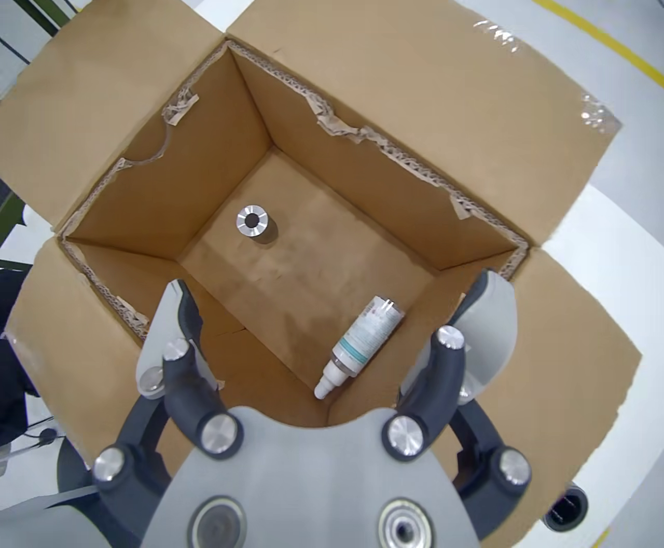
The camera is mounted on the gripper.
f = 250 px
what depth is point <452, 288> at 22.1 cm
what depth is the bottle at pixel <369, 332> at 27.5 cm
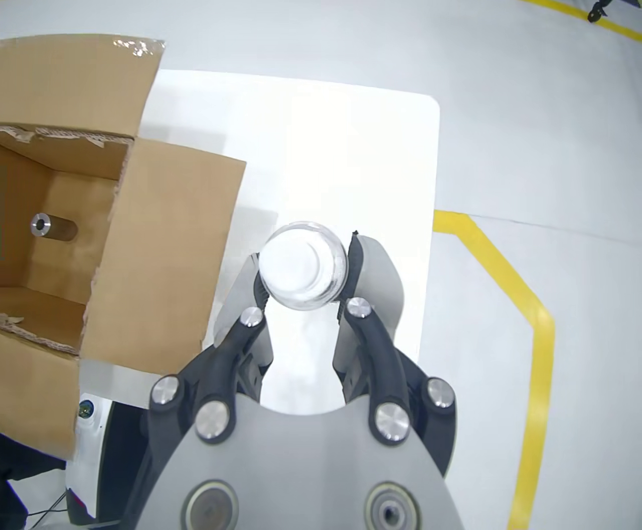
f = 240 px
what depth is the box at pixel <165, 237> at 23.5 cm
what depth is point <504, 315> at 87.6 cm
